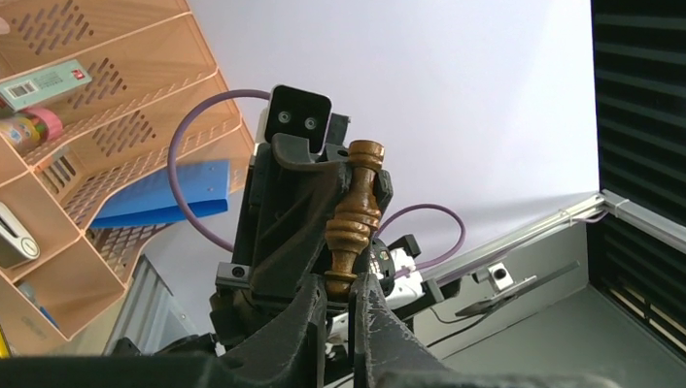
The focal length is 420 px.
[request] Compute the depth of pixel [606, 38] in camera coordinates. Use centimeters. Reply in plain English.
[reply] Pixel [606, 38] lies at roughly 226.8 cm from the camera.
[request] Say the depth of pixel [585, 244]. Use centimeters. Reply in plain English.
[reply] Pixel [585, 244] appears at a camera distance of 321.5 cm.
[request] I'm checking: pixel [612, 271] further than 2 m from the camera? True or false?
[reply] True.
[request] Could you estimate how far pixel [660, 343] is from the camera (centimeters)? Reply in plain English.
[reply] The depth of pixel [660, 343] is 283.5 cm.
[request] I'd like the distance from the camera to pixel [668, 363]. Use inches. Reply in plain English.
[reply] Along the camera's viewing axis, pixel [668, 363] is 106.4 in out.
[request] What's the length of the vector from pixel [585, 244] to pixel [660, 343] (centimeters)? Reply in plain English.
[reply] The real-world distance between pixel [585, 244] and pixel [660, 343] is approximately 86.3 cm.
